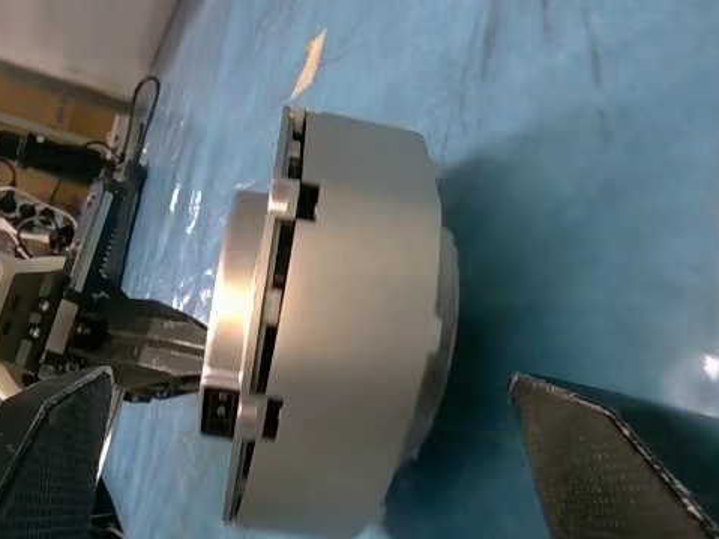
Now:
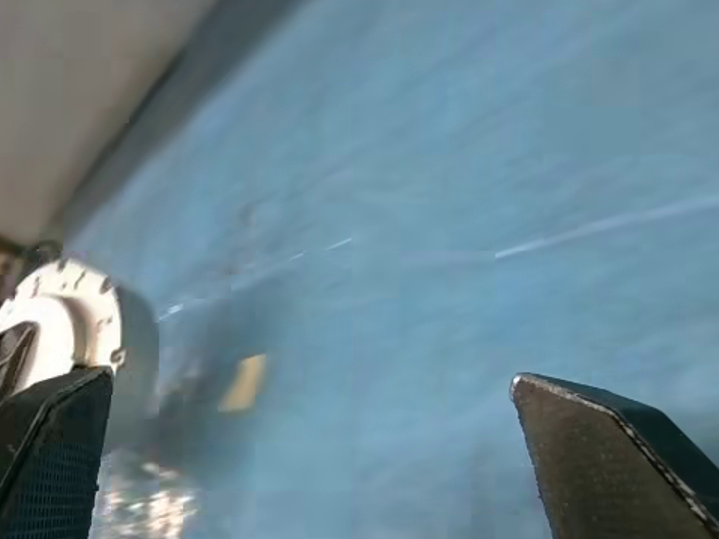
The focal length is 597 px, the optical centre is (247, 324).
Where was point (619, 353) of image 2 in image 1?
out of view
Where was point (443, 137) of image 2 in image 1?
out of view
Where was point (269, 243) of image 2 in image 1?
out of view
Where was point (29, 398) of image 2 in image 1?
on the gripper
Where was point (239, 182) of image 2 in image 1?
out of view
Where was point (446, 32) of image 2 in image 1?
out of view
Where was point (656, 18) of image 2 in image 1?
out of view
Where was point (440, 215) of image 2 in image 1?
out of view
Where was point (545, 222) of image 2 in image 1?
out of view
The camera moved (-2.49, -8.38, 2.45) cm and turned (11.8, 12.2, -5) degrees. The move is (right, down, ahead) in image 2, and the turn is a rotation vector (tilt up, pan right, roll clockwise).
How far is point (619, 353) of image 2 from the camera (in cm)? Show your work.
Same point in image 1: out of view, so can't triangulate
Estimated depth ≈ 12.6 cm
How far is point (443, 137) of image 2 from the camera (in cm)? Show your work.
Same point in image 1: out of view, so can't triangulate
Estimated depth ≈ 20.9 cm
